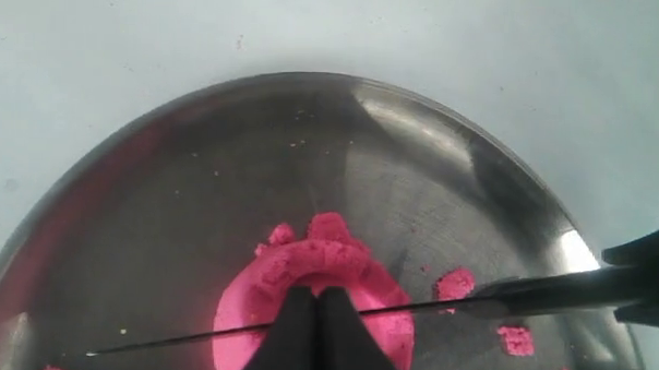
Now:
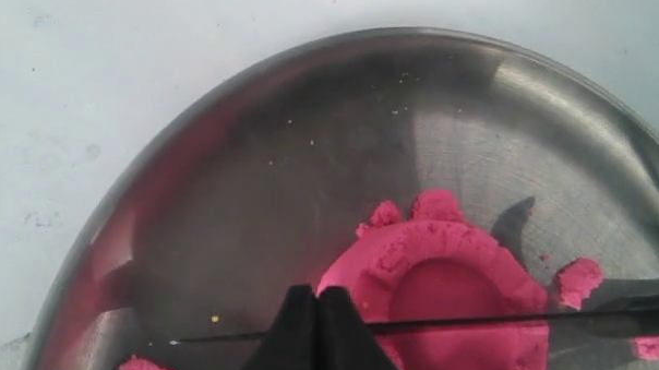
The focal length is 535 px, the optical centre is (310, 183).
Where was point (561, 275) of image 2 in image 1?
[439, 283]
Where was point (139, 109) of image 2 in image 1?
[55, 146]
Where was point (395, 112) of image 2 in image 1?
[293, 145]
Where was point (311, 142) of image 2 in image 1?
[215, 172]
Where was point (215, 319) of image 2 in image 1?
[123, 331]
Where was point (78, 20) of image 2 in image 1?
[0, 68]
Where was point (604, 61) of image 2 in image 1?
[482, 98]
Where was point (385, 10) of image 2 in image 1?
[285, 56]
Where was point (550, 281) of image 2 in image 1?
[429, 288]
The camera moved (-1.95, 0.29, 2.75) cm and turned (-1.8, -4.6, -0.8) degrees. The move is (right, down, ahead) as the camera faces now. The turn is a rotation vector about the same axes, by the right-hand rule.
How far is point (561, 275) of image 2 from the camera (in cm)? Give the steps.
Match in image 1: (439, 283)
Lens distortion: small
Without the rotation = (439, 283) rotated by (1.8, 4.6, 0.8) degrees = (483, 270)
Parallax in x = 483 - 561 = -78 px
Pixels from centre = 483 - 310 = 173 px
Depth = (focal length * move right - pixels from centre * move ahead) / parallax = (535 * (-1.95) - 173 * 2.75) / (-78) = (-1043.25 - 475.75) / (-78) = -1519 / (-78) = 19.5 cm
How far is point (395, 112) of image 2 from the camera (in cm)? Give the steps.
Match in image 1: (293, 145)
Lens distortion: small
Without the rotation = (293, 145) rotated by (1.8, 4.6, 0.8) degrees = (337, 128)
Parallax in x = 337 - 395 = -58 px
Pixels from centre = 337 - 310 = 27 px
Depth = (focal length * move right - pixels from centre * move ahead) / parallax = (535 * (-1.95) - 27 * 2.75) / (-58) = (-1043.25 - 74.25) / (-58) = -1117.5 / (-58) = 19.3 cm
